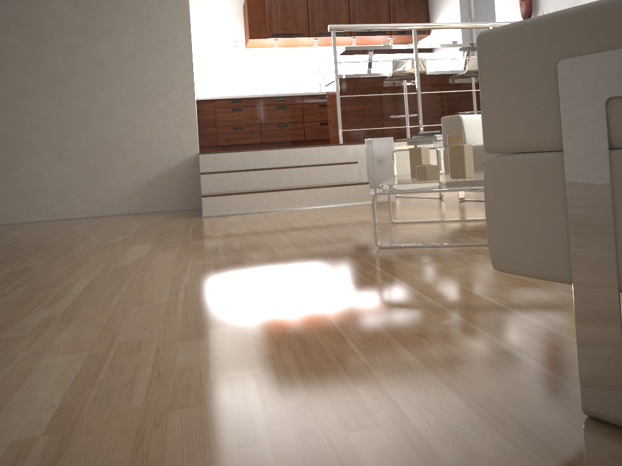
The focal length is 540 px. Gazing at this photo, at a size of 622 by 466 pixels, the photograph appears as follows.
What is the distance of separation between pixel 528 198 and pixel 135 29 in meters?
4.08

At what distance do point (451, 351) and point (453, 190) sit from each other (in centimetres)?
109

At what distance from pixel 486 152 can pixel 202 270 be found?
1322mm

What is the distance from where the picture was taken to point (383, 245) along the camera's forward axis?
84.8 inches

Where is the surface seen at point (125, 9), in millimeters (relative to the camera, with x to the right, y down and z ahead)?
(-1496, -1787, 4099)

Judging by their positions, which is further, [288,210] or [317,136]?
[317,136]

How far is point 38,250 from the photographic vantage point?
271cm

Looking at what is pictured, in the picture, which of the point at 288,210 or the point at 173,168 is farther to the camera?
the point at 173,168

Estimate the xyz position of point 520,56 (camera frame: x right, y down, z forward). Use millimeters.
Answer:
(313, -261, 771)

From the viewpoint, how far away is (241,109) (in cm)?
728

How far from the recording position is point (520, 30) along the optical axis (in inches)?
30.1

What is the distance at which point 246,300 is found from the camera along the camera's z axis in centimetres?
153

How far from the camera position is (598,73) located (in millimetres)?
683

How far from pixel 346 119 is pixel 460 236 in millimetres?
3798

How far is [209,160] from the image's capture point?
4153 millimetres

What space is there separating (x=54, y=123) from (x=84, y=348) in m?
3.44

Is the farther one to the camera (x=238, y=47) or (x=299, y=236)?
(x=238, y=47)

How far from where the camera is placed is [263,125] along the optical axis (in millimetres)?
7371

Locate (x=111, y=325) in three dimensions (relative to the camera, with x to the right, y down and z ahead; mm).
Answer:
(-495, 226, 1388)

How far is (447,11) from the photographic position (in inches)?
279

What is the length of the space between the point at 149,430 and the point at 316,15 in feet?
23.9

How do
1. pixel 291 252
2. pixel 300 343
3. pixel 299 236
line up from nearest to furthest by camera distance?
pixel 300 343
pixel 291 252
pixel 299 236

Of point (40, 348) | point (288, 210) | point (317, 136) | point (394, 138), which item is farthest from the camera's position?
point (317, 136)
